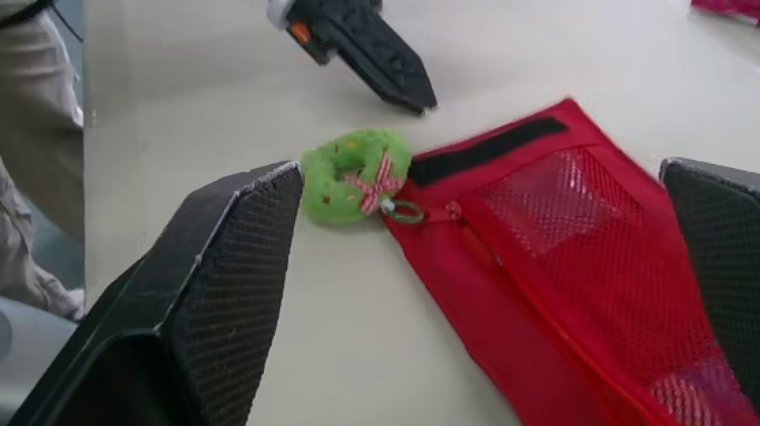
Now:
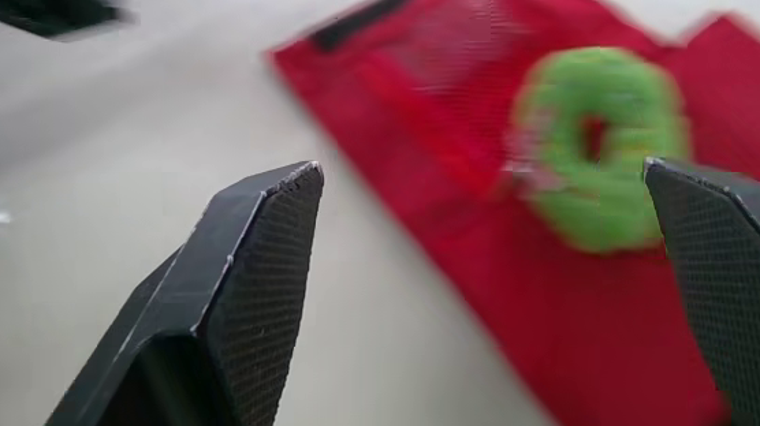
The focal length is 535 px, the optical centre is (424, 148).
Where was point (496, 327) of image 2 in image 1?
[529, 407]
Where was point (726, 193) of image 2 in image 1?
on the gripper
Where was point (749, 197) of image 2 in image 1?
on the gripper
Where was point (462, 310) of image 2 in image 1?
[501, 383]
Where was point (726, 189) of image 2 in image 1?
on the gripper
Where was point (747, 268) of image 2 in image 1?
on the gripper
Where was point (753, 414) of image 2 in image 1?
on the gripper
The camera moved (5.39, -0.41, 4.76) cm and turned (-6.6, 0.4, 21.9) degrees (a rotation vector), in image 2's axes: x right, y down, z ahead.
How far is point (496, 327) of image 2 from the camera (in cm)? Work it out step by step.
In image 1: (529, 407)
Lens distortion: small
Without the rotation = (529, 407) rotated by (6.6, -0.4, -21.9) degrees = (595, 282)
Disparity in x = 595 - 496 = 99 px
Pixels from centre = 595 - 424 = 171 px
Depth = (focal length * move right - pixels from centre * move ahead) / disparity = (535 * 5.39 - 171 * 4.76) / 99 = (2883.65 - 813.96) / 99 = 2069.69 / 99 = 20.9 cm
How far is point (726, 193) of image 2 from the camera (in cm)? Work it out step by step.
In image 1: it moves with the camera, so can't triangulate
Depth ~ 7.6 cm
